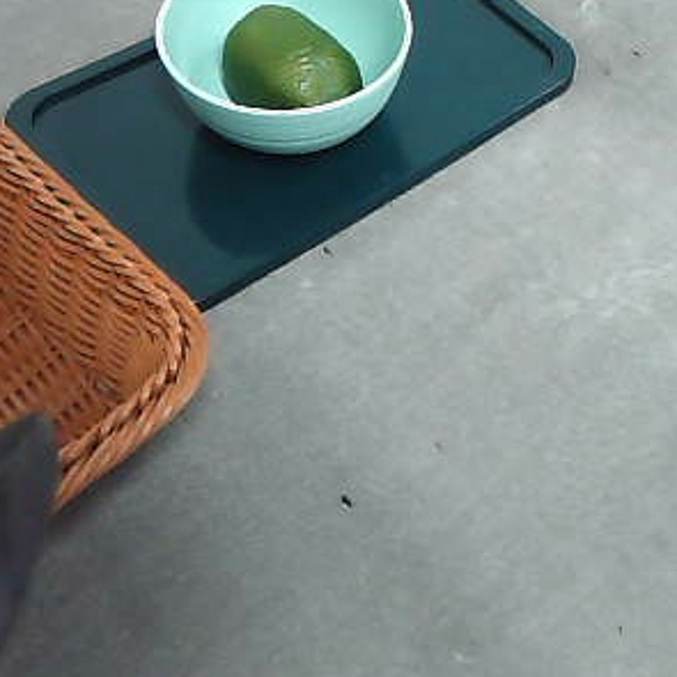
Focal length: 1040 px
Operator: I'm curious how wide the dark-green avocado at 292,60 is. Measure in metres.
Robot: 0.063 m
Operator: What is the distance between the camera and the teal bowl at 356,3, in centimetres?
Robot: 51.9 cm
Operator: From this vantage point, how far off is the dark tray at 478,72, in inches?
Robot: 21.9 in
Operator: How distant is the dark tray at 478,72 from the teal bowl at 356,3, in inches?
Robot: 3.1 in
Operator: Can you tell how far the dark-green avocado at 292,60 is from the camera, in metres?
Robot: 0.488 m
